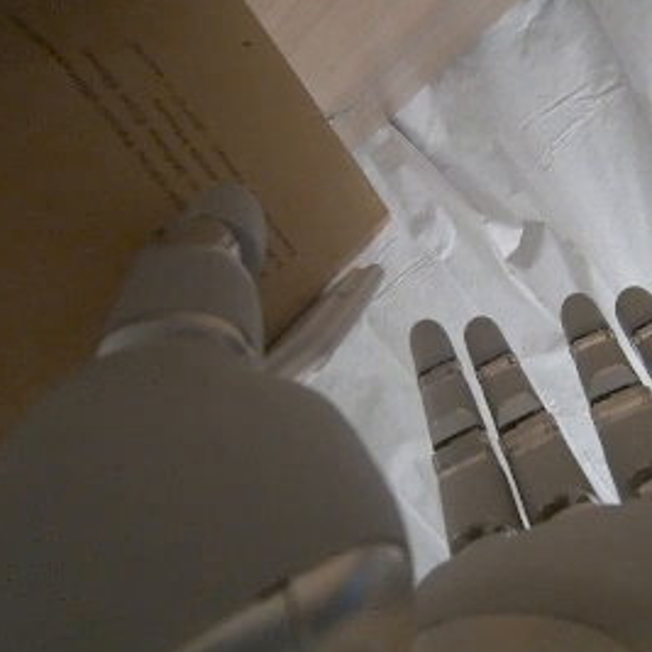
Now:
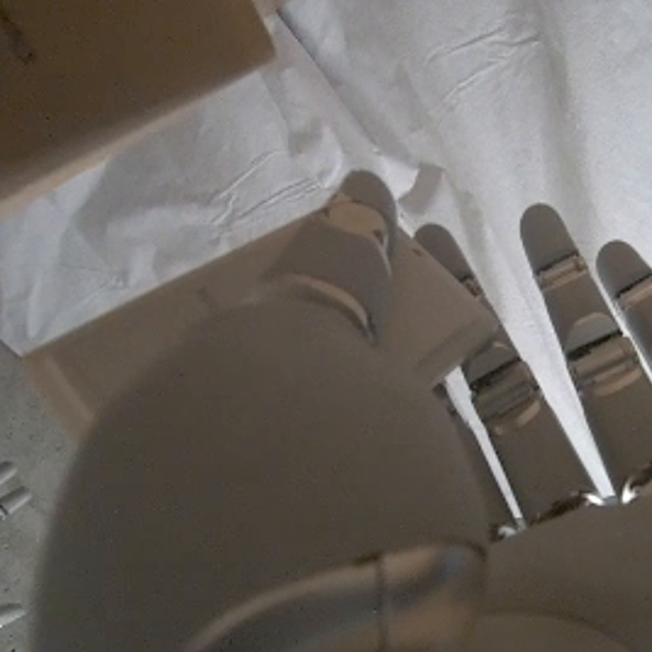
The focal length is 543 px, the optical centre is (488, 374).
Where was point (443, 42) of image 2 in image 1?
[532, 110]
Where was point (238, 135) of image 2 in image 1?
hidden
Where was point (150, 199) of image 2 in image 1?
hidden
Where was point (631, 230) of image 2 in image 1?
out of view
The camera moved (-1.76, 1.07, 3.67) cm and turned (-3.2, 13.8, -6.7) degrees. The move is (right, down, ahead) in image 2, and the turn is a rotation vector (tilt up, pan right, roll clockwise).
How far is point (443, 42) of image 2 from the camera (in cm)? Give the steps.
Match in image 1: (532, 110)
Lens distortion: small, but non-square pixels can throw off triangulation
Depth by eye ~ 66.9 cm
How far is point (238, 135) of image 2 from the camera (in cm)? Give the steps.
Match in image 1: hidden, so can't triangulate
Depth by eye ~ 74.5 cm
